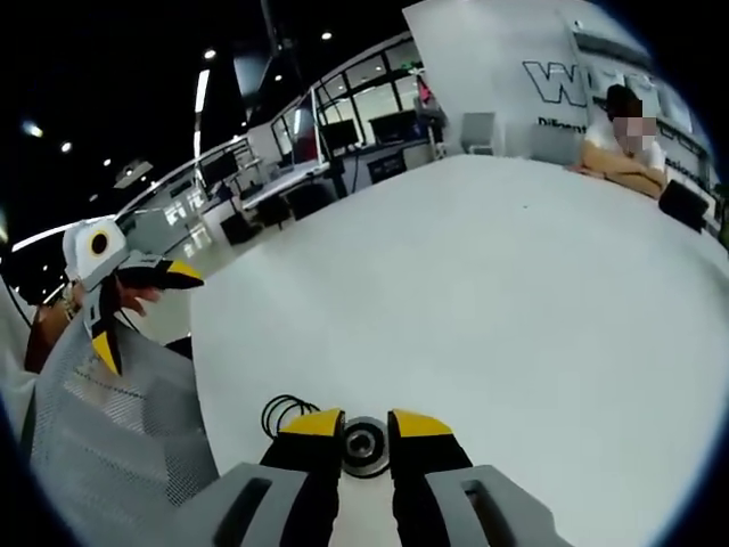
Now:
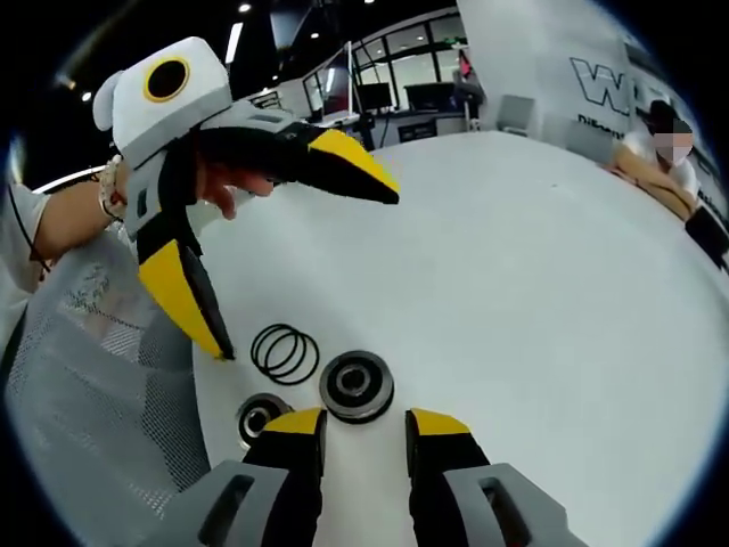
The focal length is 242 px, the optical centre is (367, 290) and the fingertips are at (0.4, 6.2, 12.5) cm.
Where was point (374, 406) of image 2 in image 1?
[379, 464]
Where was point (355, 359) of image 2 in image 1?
[361, 425]
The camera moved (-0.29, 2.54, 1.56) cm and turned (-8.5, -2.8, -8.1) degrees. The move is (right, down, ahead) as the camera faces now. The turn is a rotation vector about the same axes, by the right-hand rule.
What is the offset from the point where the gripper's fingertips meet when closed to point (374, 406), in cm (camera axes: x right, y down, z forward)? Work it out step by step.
Same point in image 1: (379, 464)
Lens distortion: too large to triangulate
Depth ≈ 11.9 cm
Right of the camera ≈ 0.4 cm
Down from the camera ≈ 6.2 cm
Offset = (right, down, depth) - fingertips = (0.4, 6.2, 11.9) - (0.4, 6.2, 12.5) = (0.0, 0.0, -0.6) cm
Between the fingers? yes
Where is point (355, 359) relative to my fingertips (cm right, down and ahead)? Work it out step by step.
Same point in image 1: (361, 425)
Lens distortion: too large to triangulate
Depth ≈ 13.8 cm
Right of the camera ≈ -0.7 cm
Down from the camera ≈ 4.1 cm
Offset = (right, down, depth) - fingertips = (-0.7, 4.1, 13.8) - (0.4, 6.2, 12.5) = (-1.1, -2.1, 1.3) cm
Between the fingers? no
